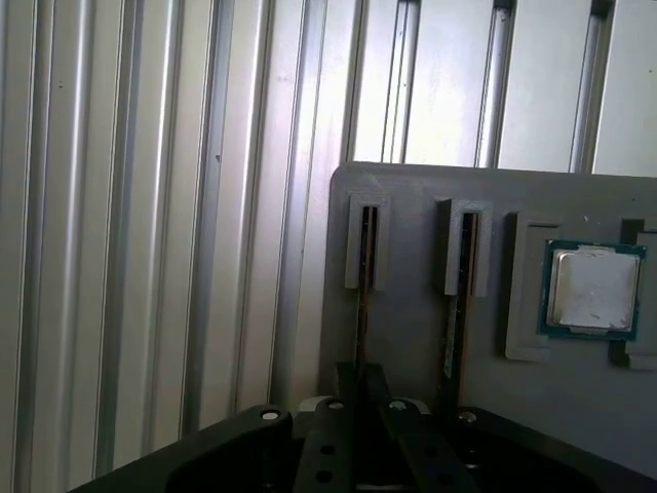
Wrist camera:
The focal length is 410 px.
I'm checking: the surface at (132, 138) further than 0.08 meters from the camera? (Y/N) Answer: Y
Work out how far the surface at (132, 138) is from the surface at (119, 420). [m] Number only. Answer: 0.129
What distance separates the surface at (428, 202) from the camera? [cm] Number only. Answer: 16.3
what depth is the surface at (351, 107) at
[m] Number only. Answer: 0.172
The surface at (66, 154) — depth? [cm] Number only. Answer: 18.1
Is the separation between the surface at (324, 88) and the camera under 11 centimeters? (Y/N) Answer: N
